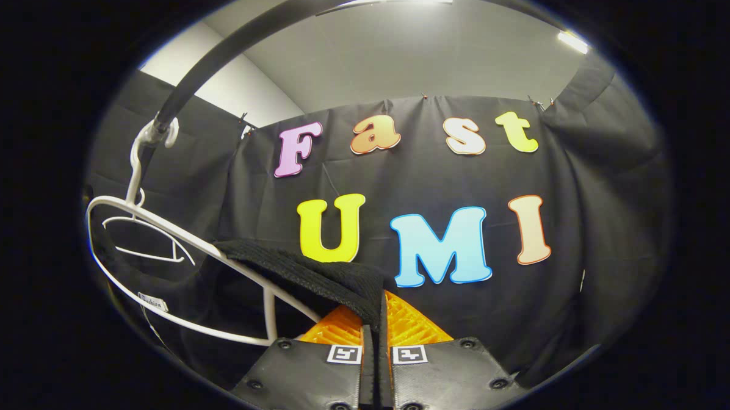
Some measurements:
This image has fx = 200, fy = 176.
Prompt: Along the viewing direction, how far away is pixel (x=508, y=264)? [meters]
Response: 0.49 m

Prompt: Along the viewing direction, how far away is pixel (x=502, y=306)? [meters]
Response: 0.44 m

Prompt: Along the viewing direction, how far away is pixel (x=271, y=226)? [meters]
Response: 0.78 m

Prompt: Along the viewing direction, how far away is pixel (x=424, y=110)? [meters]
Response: 0.80 m

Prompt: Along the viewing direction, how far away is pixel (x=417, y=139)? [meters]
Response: 0.75 m

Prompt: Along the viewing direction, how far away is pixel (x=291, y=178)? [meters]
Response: 0.86 m

